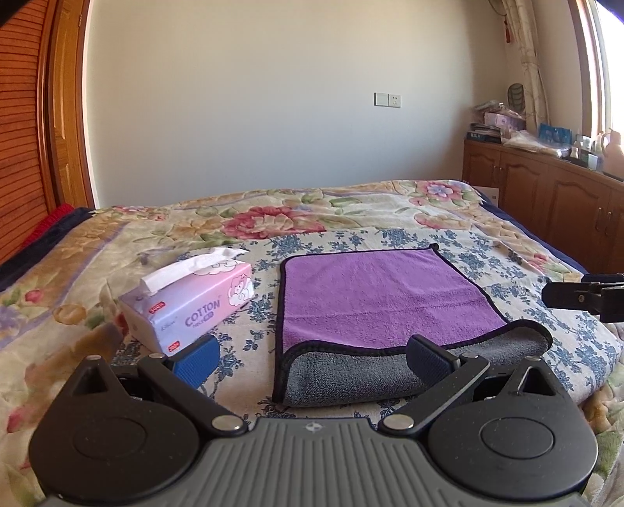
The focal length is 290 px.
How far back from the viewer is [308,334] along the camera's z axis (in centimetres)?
31.2

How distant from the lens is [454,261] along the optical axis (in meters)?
0.488

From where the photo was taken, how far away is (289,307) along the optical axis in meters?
0.365

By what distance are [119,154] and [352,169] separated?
1505 mm

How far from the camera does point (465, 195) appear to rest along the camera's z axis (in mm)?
955

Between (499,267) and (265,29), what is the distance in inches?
67.37

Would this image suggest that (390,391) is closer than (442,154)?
Yes

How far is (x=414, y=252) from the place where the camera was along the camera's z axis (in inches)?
20.14

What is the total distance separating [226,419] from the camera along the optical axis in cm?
6.1

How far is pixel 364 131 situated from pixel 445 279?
1467mm

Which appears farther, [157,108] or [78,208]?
[157,108]

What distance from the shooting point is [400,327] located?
32.2cm

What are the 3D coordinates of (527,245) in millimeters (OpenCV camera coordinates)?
(556, -65, 608)

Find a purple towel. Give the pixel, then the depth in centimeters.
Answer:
(382, 296), 37.9 centimeters

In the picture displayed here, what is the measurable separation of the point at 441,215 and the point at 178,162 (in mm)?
1491

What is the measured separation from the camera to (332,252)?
53.7 centimetres

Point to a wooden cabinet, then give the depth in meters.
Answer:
[546, 191], 1.054 meters

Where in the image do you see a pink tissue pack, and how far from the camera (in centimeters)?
[191,300], 29.2 centimeters

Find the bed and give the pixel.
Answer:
(273,218)

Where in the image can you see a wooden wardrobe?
[23,117]

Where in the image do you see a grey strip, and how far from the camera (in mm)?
(351, 374), 233 mm

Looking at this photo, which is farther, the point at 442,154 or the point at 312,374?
the point at 442,154

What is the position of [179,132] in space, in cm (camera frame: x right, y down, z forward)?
(-80.4, -82.0, 145.1)
